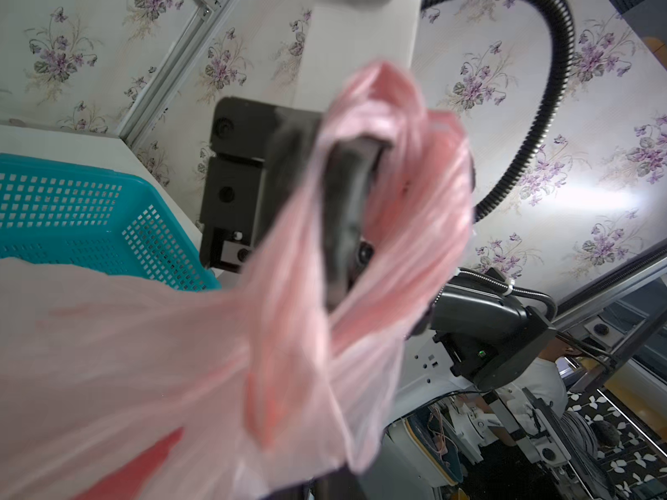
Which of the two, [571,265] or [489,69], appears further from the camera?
[571,265]

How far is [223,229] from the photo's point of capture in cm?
12.0

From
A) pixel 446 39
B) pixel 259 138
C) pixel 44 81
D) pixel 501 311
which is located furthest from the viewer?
pixel 446 39

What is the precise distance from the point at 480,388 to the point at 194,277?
0.461 metres

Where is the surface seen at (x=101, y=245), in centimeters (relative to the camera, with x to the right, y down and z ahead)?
(-40.0, -0.8, 45.2)

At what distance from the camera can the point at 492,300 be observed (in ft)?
1.050

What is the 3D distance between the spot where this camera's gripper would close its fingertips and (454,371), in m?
0.362

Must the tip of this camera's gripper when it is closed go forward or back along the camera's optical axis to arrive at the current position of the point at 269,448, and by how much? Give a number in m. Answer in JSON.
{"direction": "back", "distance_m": 0.052}

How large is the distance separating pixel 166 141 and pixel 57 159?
287 mm

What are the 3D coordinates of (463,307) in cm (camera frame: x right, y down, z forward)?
(12.9, 5.4, 29.4)

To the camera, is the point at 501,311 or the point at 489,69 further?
the point at 489,69

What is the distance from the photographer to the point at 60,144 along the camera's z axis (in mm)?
511

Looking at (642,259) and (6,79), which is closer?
(6,79)

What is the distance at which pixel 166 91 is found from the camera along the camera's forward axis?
690 millimetres

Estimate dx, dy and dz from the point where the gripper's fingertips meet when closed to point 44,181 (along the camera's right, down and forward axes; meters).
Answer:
(-0.383, -0.136, 0.252)

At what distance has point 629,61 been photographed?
23.83 inches

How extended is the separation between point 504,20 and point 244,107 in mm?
758

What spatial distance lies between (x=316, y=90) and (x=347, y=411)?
0.107 m

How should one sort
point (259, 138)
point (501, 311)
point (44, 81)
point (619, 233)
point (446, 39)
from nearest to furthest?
point (259, 138), point (501, 311), point (44, 81), point (446, 39), point (619, 233)

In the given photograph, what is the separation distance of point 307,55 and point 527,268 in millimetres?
786

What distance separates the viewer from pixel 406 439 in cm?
83.8

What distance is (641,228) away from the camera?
0.673 metres

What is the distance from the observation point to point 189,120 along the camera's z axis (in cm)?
71.7

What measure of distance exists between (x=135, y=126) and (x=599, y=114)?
3.579ft

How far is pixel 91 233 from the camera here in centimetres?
44.8

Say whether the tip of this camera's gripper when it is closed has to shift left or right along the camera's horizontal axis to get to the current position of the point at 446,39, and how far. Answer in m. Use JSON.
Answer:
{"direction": "right", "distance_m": 0.252}

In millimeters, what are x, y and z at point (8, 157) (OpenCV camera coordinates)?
(-392, -104, 305)
